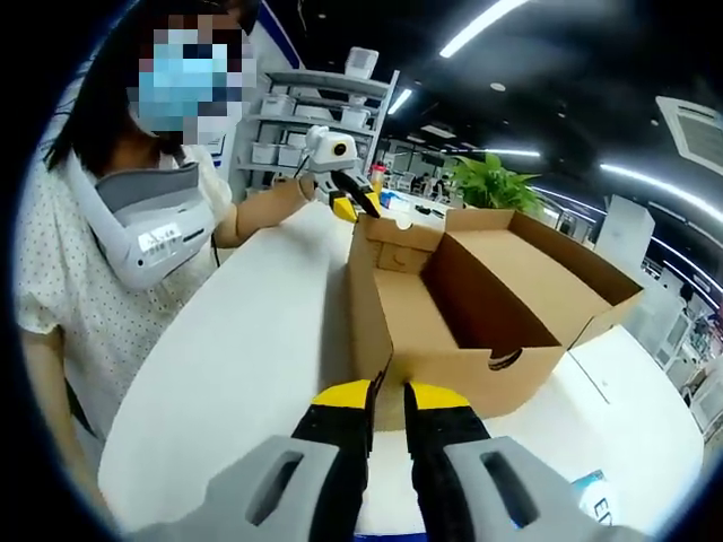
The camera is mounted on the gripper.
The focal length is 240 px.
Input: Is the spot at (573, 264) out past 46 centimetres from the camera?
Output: No.
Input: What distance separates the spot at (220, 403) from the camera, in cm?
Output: 13.0 centimetres.
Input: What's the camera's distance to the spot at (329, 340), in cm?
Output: 23.4 centimetres.
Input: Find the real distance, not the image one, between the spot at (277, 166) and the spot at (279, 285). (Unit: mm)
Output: 2539 millimetres.
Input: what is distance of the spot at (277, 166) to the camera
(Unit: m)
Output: 2.266 metres.
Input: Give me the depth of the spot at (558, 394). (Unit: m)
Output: 0.219 metres.
